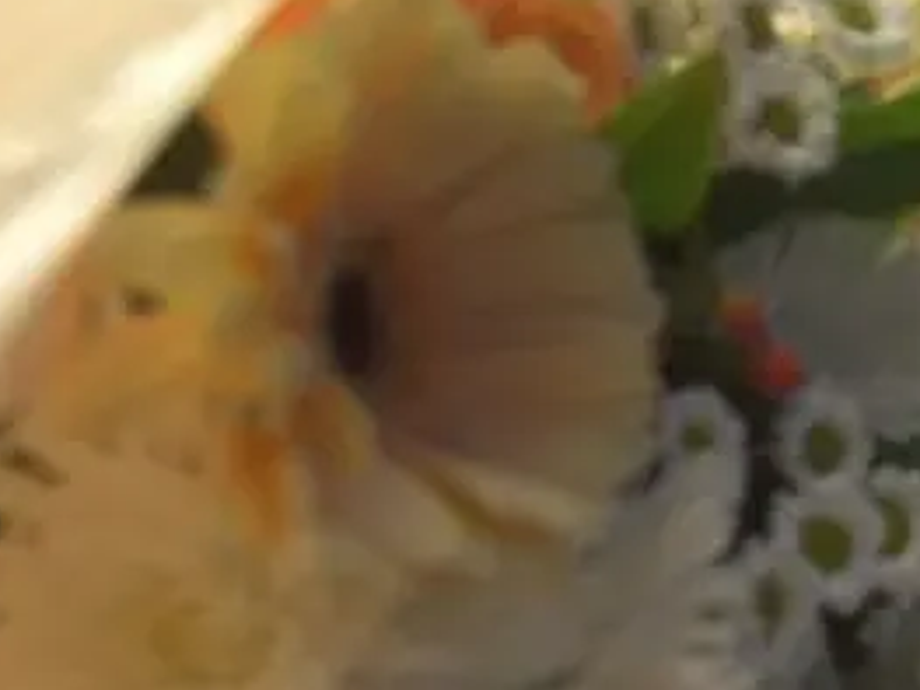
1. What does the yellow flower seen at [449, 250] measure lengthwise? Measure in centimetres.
approximately 10.3 centimeters
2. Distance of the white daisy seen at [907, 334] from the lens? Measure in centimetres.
approximately 92.1 centimeters
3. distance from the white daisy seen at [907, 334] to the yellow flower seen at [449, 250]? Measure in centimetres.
approximately 12.4 centimeters
